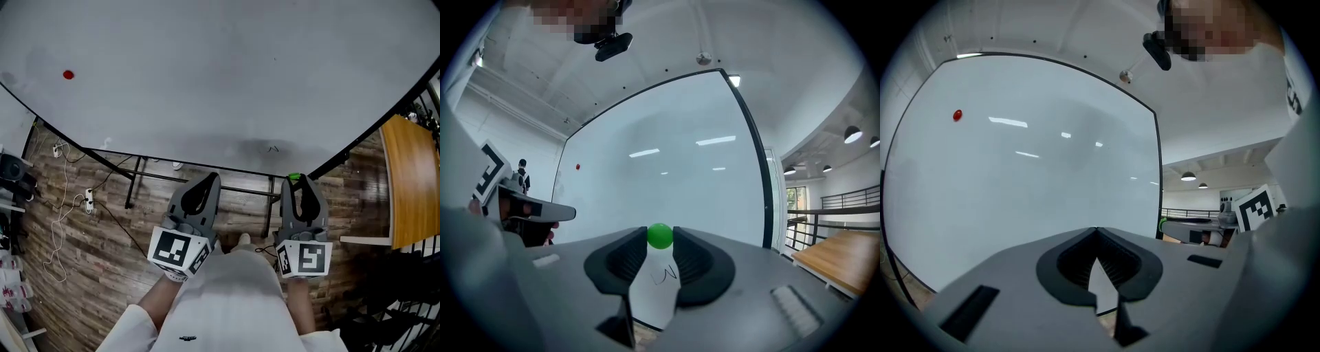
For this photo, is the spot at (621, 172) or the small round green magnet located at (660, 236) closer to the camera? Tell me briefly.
The small round green magnet located at (660, 236) is closest.

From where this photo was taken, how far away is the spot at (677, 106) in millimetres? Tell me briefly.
282mm, roughly.

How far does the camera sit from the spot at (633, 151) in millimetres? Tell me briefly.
306mm or so.

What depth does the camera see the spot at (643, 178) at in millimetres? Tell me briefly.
Approximately 267mm.

